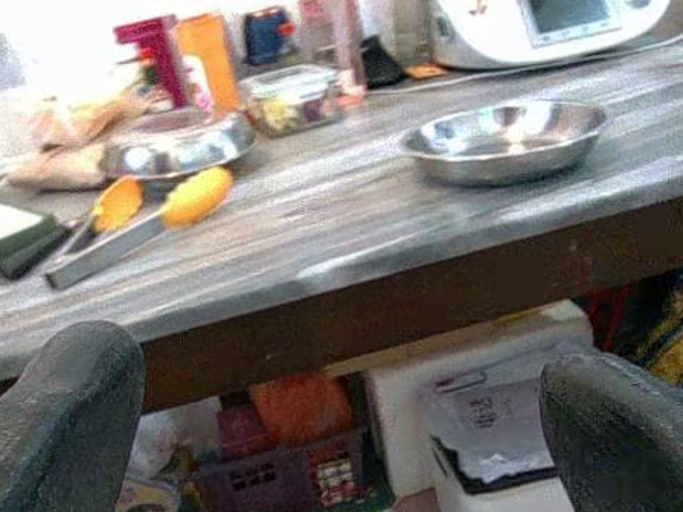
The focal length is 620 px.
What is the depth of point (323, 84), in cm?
73.6
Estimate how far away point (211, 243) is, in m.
0.479
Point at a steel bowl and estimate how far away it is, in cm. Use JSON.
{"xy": [480, 160], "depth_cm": 43.8}
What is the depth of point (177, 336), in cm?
40.2
